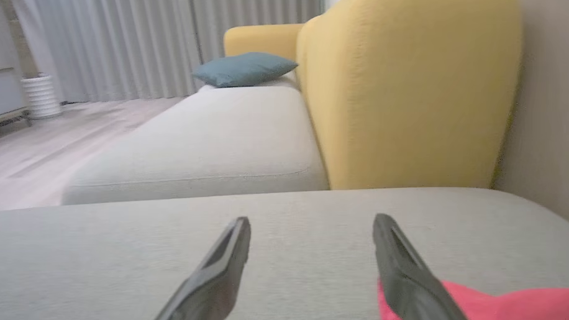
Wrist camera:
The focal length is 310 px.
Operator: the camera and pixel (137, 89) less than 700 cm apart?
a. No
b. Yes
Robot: b
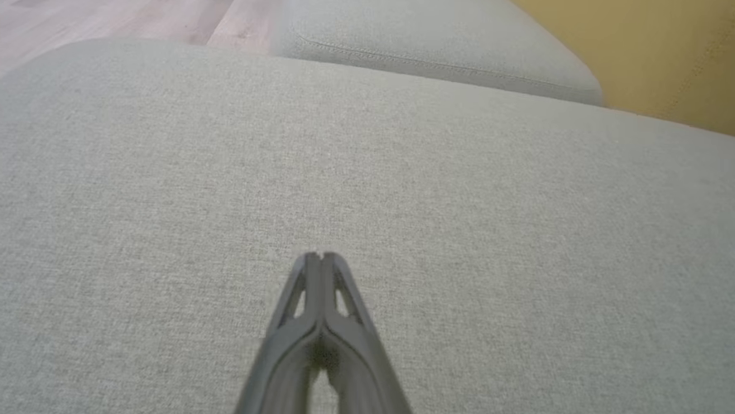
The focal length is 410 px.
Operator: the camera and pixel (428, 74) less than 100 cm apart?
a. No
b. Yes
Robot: b
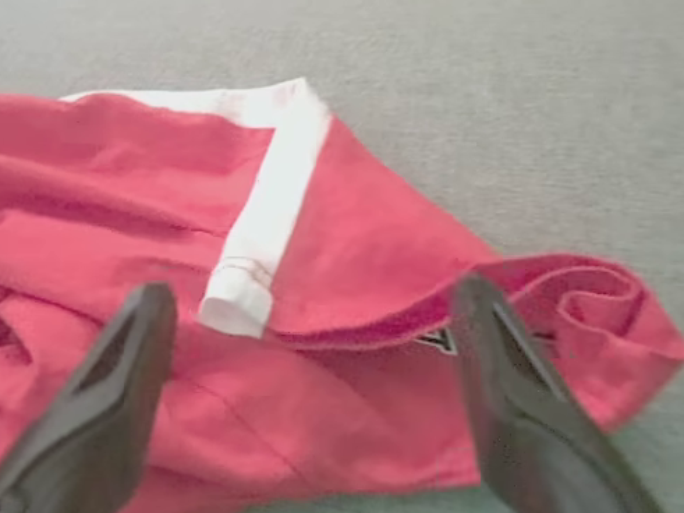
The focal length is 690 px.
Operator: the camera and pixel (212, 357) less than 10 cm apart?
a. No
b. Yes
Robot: a
